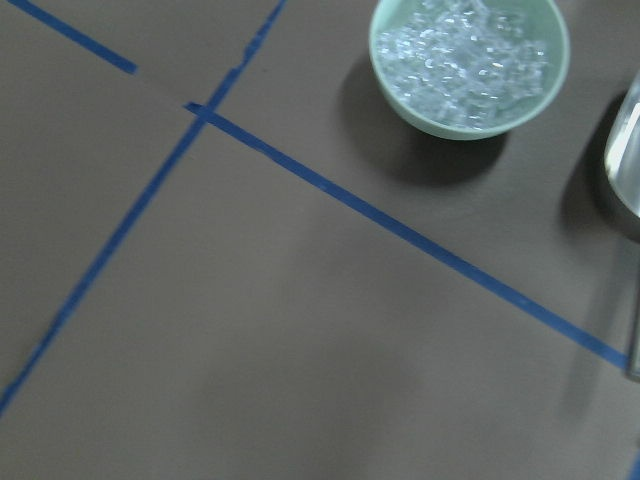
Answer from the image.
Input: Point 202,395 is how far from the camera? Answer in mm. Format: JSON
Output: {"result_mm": 336}
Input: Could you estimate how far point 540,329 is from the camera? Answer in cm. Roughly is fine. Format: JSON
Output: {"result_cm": 34}
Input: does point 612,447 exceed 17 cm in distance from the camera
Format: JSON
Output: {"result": true}
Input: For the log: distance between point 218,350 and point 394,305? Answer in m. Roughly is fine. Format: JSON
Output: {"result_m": 0.13}
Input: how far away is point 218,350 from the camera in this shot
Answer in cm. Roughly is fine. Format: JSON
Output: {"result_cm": 34}
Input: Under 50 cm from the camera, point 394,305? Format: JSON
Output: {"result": true}
